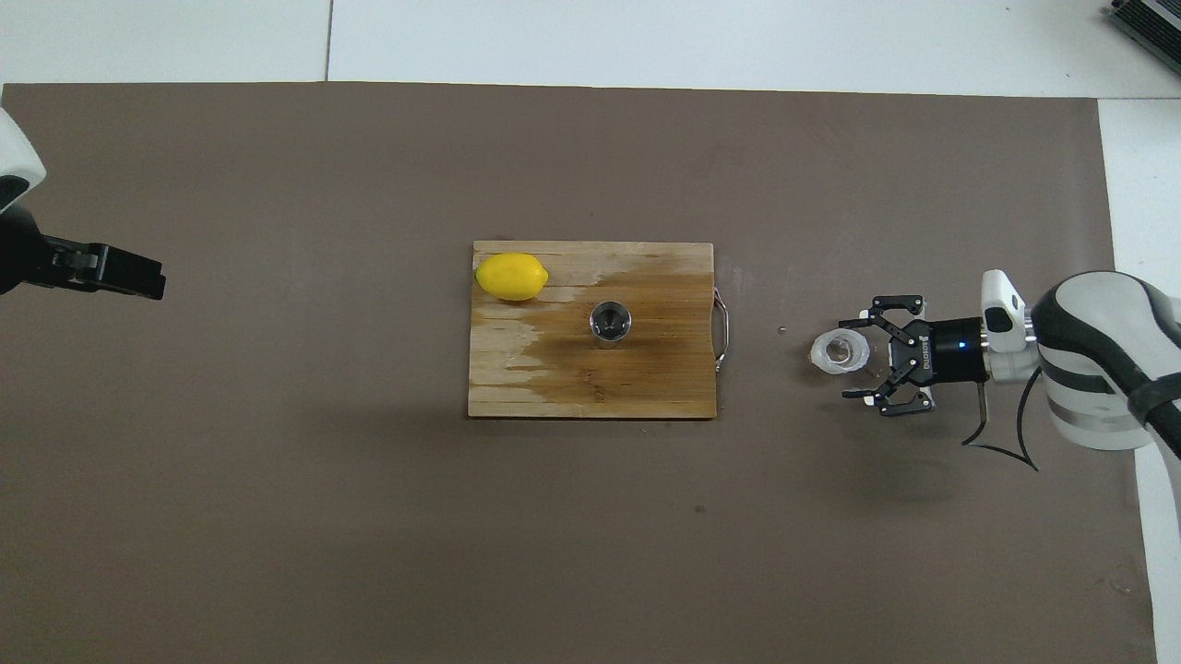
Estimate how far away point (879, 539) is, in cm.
84.9
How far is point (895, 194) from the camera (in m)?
0.912
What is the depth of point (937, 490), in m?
0.856
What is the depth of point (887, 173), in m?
0.920
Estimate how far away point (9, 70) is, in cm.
93.6
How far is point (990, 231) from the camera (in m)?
0.903
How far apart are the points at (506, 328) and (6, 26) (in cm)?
88.6
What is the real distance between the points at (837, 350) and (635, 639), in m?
0.469
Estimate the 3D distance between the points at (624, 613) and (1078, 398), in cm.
56.5
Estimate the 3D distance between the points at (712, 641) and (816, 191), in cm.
63.6
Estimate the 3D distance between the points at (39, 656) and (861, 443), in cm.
110.6
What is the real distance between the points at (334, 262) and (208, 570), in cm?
43.5
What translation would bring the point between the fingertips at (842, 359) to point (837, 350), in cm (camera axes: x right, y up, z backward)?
0.1, 1.0, -2.2
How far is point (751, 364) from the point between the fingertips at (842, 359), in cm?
11.9
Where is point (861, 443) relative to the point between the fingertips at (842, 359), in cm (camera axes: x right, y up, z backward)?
3.4, -11.5, -2.3
